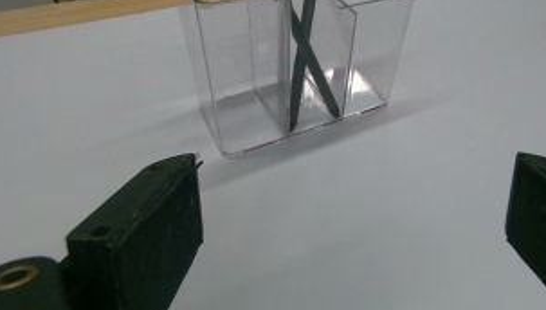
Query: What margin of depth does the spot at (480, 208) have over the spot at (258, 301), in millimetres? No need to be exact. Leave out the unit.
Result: 31
